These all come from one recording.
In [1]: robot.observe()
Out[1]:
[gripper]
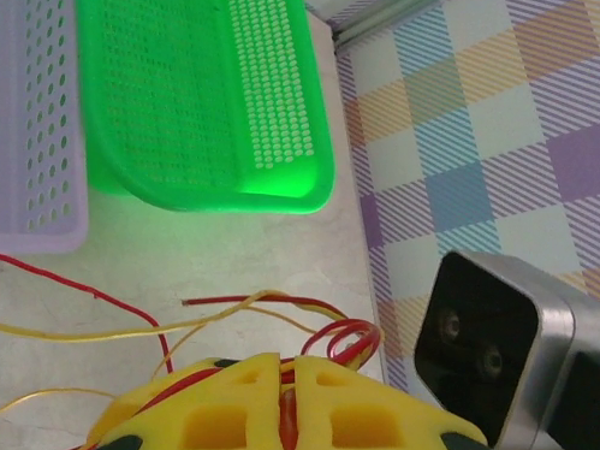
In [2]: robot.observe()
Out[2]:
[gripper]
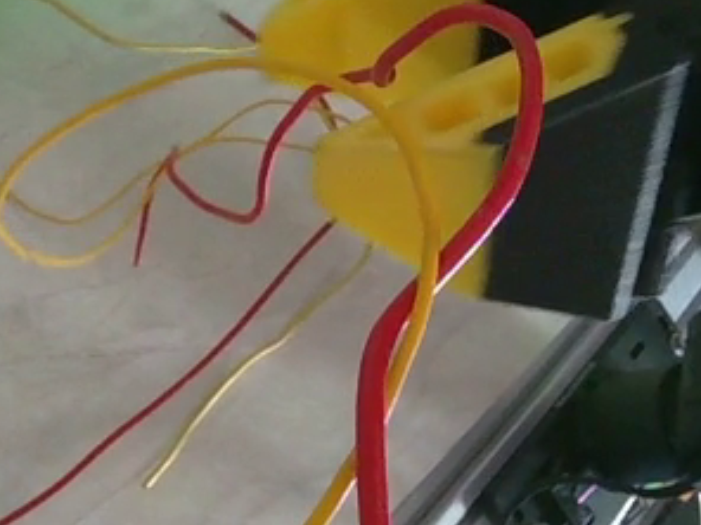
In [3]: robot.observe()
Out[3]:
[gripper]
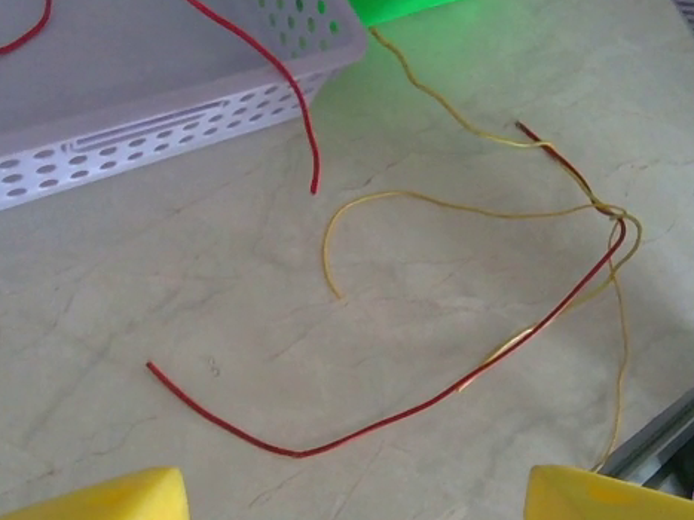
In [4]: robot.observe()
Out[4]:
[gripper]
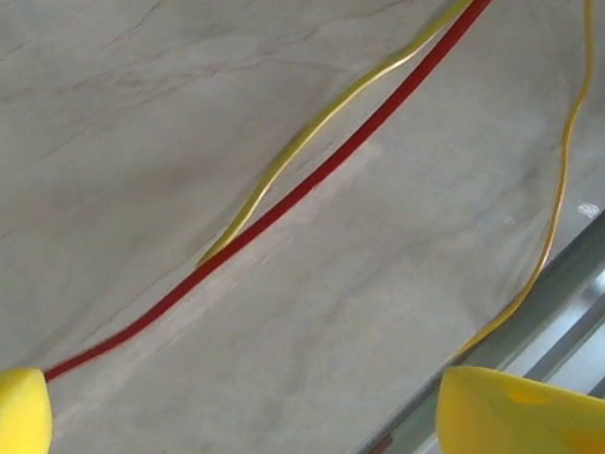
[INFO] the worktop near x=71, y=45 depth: 0.15 m.
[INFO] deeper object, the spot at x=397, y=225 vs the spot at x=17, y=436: The spot at x=397, y=225.
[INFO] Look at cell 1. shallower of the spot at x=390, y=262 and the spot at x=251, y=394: The spot at x=251, y=394.
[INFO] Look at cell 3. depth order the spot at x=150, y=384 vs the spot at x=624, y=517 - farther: The spot at x=150, y=384.
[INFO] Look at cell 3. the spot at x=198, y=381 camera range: 0.31 m.
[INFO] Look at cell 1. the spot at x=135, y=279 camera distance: 0.39 m.
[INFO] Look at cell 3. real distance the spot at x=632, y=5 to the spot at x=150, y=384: 0.57 m.
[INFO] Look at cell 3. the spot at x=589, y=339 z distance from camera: 0.42 m.
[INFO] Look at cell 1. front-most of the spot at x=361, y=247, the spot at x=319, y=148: The spot at x=319, y=148.
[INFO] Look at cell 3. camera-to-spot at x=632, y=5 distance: 0.58 m.
